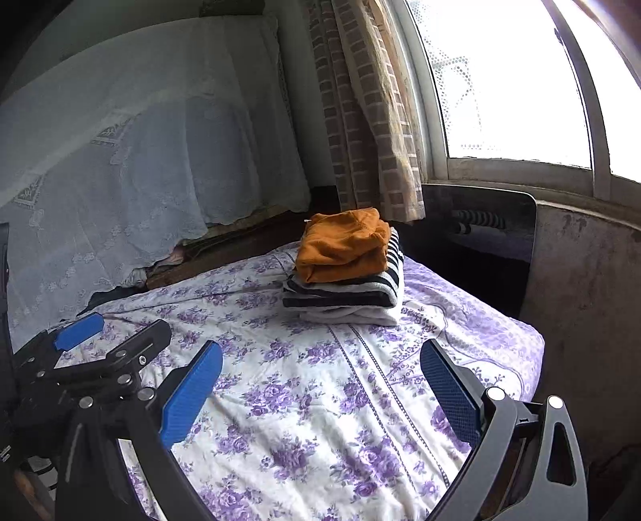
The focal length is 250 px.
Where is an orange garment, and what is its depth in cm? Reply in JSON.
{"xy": [341, 247], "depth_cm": 37.7}
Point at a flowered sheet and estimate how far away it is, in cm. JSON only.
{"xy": [321, 422], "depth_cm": 24.0}
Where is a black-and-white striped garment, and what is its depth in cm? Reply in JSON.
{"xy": [375, 290], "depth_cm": 36.2}
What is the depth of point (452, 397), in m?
0.078
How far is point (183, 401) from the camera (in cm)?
7.2
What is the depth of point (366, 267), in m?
0.368
